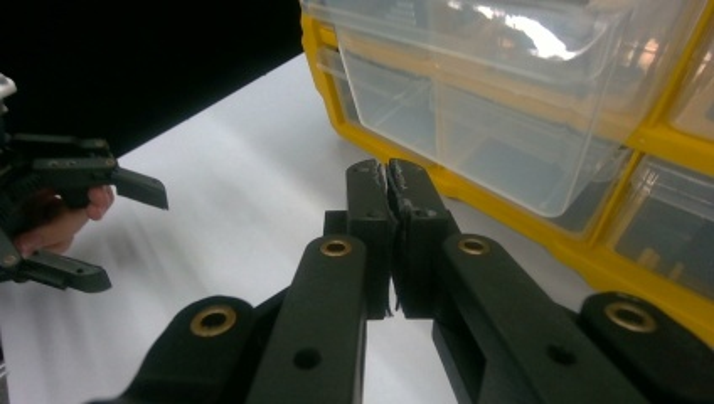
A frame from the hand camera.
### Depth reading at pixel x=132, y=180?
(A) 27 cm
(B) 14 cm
(A)

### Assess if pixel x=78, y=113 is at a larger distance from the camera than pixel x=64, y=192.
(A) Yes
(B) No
(A)

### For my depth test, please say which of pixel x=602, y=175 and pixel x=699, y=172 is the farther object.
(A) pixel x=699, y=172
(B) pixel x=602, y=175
(B)

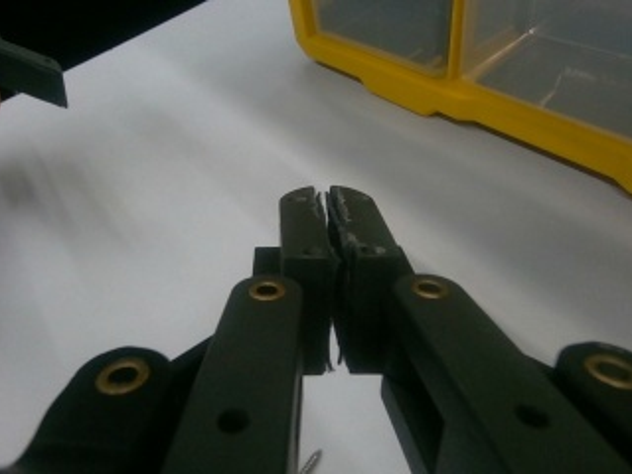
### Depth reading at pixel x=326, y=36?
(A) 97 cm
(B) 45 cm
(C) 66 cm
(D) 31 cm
(D)

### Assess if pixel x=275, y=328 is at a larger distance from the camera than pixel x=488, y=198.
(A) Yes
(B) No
(B)

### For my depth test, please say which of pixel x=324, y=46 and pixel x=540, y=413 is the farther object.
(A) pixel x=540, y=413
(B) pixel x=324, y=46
(B)

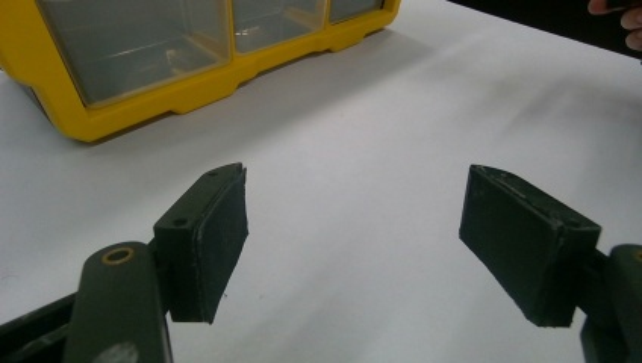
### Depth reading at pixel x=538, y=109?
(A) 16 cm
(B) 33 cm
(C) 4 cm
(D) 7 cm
(B)

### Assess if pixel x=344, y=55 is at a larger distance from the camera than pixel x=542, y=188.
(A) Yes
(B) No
(A)

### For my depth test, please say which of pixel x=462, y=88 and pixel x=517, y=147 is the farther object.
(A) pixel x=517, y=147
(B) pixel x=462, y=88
(B)

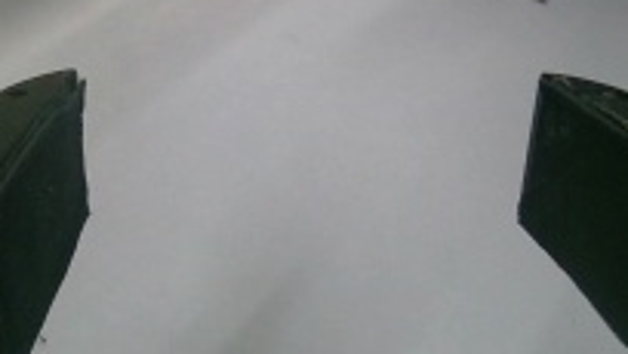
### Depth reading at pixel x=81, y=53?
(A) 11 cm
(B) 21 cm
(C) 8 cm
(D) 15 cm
(B)

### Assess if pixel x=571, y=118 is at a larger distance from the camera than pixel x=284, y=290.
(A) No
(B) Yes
(A)

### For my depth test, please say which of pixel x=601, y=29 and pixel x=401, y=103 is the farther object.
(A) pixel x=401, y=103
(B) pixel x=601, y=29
(B)

